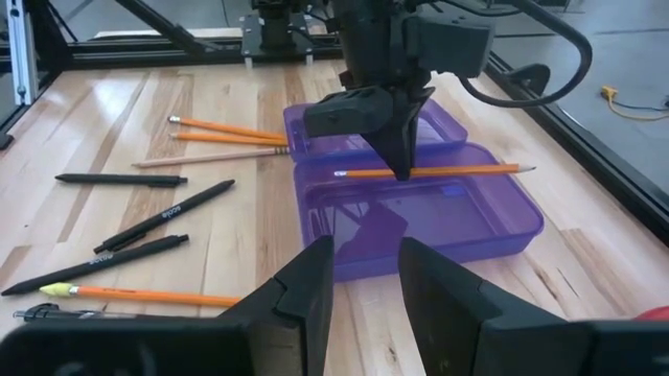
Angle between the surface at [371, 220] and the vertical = 90 deg
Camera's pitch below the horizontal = 44 deg
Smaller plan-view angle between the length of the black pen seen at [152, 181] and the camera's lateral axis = 2 deg
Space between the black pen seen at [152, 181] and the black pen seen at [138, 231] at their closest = 5.5 centimeters
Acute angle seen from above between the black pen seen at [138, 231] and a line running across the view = 26 deg
